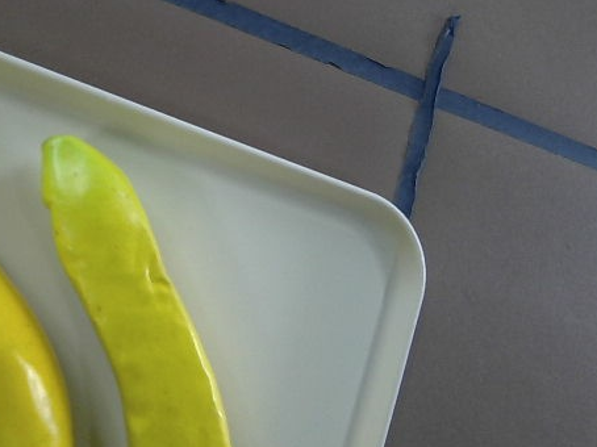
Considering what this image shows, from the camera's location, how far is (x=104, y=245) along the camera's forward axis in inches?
7.73

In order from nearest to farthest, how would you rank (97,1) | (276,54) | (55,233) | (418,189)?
(55,233)
(97,1)
(276,54)
(418,189)

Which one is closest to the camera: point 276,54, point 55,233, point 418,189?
point 55,233

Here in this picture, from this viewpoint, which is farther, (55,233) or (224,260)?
(224,260)

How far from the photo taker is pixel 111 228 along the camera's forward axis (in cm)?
19.7

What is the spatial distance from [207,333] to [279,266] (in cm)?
3.9

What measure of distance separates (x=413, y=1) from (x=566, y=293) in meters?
0.155

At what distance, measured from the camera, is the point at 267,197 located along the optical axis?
0.802 feet

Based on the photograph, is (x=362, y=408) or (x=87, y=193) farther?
(x=362, y=408)

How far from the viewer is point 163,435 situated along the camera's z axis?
0.665ft

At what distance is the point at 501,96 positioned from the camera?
0.946 ft

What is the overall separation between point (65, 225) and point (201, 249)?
5.7 centimetres

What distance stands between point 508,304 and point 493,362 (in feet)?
0.088

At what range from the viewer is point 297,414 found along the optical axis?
0.816 feet

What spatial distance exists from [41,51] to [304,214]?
0.387ft

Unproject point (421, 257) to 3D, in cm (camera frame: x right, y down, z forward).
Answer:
(5.0, 1.4, 25.7)

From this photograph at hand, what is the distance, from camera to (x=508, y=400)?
0.946 feet

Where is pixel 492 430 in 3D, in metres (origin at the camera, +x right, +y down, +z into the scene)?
(0.086, 0.093, 0.285)

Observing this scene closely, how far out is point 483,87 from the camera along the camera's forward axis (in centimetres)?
28.5

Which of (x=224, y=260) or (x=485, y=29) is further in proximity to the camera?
(x=485, y=29)

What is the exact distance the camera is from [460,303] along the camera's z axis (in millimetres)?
280

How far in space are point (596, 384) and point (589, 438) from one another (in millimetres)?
25

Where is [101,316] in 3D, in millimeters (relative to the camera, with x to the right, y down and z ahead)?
(-64, 30, 197)
